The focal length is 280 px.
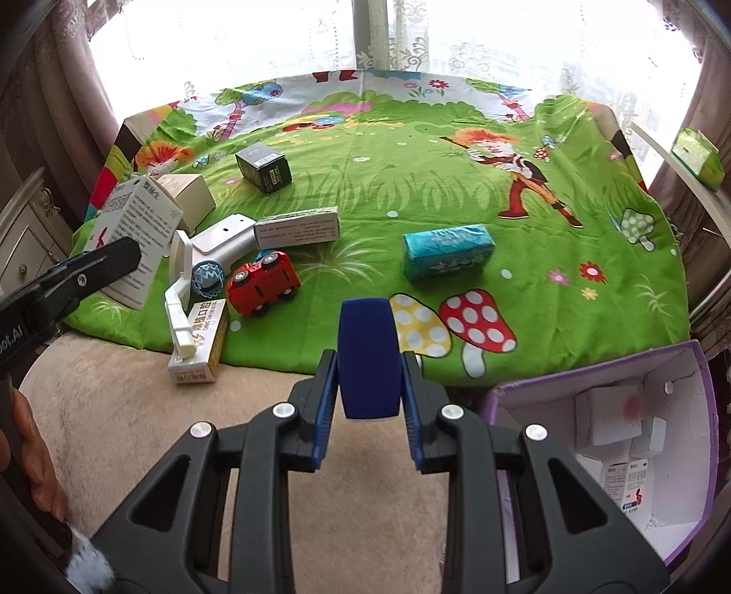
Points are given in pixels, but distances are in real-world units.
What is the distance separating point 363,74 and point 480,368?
63.0cm

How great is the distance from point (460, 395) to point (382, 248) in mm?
138

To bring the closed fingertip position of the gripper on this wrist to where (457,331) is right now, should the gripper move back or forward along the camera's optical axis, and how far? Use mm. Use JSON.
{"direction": "forward", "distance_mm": 65}

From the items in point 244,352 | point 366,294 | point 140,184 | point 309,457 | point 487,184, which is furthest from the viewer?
point 487,184

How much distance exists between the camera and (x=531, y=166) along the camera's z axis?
0.340 meters

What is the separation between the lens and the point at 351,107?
1.593 feet

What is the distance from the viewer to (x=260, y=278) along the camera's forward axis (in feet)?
0.645

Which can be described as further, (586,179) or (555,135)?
(555,135)

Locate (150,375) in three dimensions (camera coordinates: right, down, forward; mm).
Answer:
(-152, 64, 144)

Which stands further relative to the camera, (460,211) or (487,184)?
(487,184)

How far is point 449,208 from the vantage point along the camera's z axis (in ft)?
0.909

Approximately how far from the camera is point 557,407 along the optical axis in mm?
236

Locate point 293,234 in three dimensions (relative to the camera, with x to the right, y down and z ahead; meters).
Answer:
(-0.064, -0.041, 0.227)

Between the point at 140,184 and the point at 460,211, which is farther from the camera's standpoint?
the point at 460,211

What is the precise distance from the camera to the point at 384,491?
0.344ft

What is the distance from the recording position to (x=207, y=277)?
0.659 ft

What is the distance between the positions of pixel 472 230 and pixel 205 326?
21.2 centimetres

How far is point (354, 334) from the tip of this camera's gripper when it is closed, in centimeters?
2.9

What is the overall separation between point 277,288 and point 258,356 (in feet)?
0.176

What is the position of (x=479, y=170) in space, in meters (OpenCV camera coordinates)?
(0.142, -0.148, 0.326)

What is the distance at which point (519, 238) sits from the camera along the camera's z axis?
24.7 centimetres

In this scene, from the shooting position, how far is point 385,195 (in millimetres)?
292

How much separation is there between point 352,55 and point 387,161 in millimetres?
409

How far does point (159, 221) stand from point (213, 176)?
0.972 feet

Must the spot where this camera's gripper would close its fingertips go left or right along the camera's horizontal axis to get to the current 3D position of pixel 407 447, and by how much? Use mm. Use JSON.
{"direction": "right", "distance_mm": 19}

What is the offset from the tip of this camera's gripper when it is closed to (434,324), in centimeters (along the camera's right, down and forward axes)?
(4.6, -0.7, 6.9)

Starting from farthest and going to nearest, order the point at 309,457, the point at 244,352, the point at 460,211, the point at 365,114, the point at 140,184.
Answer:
the point at 365,114 → the point at 460,211 → the point at 244,352 → the point at 140,184 → the point at 309,457
